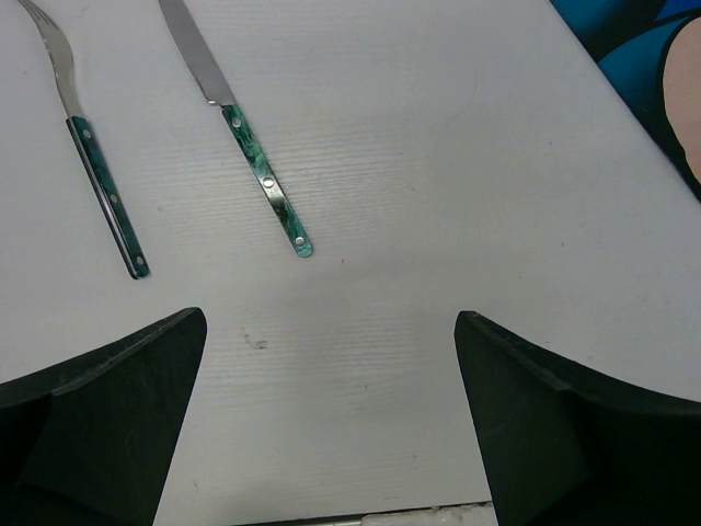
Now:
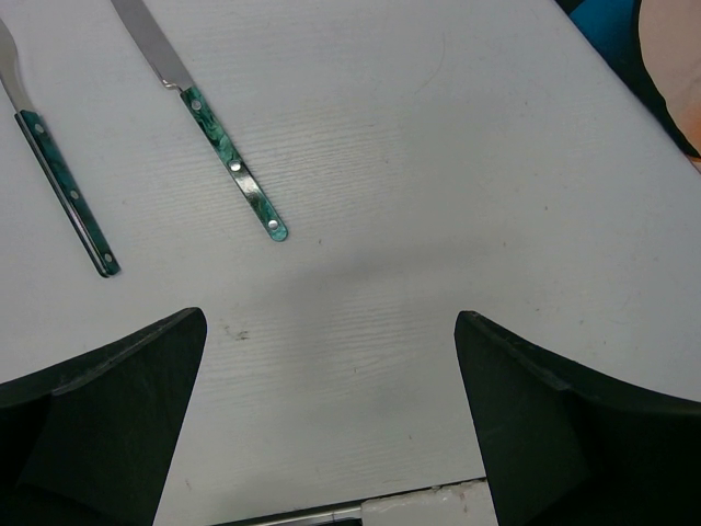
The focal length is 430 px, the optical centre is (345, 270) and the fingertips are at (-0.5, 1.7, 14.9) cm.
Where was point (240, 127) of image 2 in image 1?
[276, 146]
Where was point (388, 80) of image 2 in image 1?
[420, 112]
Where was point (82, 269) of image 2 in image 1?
[115, 269]
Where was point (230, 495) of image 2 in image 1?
[236, 500]
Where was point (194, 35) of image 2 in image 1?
[240, 56]
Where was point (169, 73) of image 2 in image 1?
[213, 91]
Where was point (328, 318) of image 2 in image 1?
[344, 334]
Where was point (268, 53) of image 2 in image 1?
[309, 78]
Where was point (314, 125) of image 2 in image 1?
[347, 149]
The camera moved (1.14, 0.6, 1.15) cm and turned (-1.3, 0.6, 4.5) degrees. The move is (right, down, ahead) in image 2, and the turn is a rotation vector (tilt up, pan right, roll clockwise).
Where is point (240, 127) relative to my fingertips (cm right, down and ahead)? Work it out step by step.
Match in image 1: (276, 146)
Lens distortion: small
Without the rotation = (276, 146) rotated by (1.3, -0.6, -4.5) degrees = (261, 141)
Shift in x = 261 - 240 = 21 px
Pixels from centre = 261 - 345 = -84 px
Depth = (focal length * move right - pixels from centre * move ahead) / shift = (430 * 1.14 - (-84) * 1.15) / 21 = (490.2 - (-96.6)) / 21 = 586.8 / 21 = 27.9 cm
Right of the camera = (x - centre x) * depth / focal length = (240 - 345) * 27.9 / 430 = -6.8 cm
Down from the camera = (y - centre y) * depth / focal length = (127 - 270) * 27.9 / 430 = -9.3 cm
From the fingertips = (right, down, depth) - fingertips = (-6.8, -9.3, 27.9) - (-0.5, 1.7, 14.9) = (-6.3, -11.0, 13.0) cm
Between the fingers? no
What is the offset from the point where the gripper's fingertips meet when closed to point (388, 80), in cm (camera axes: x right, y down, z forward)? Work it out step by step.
Match in image 1: (420, 112)
Lens distortion: small
Without the rotation = (420, 112) rotated by (1.3, -0.6, -4.5) degrees = (403, 96)
Shift in y = 96 - 80 = 16 px
Pixels from centre = 96 - 270 = -174 px
Depth = (focal length * move down - pixels from centre * move ahead) / shift = (430 * 0.6 - (-174) * 1.15) / 16 = (258 - (-200.1)) / 16 = 458.1 / 16 = 28.6 cm
Right of the camera = (x - centre x) * depth / focal length = (388 - 345) * 28.6 / 430 = 2.9 cm
Down from the camera = (y - centre y) * depth / focal length = (80 - 270) * 28.6 / 430 = -12.6 cm
From the fingertips = (right, down, depth) - fingertips = (2.9, -12.6, 28.6) - (-0.5, 1.7, 14.9) = (3.4, -14.3, 13.7) cm
Between the fingers? no
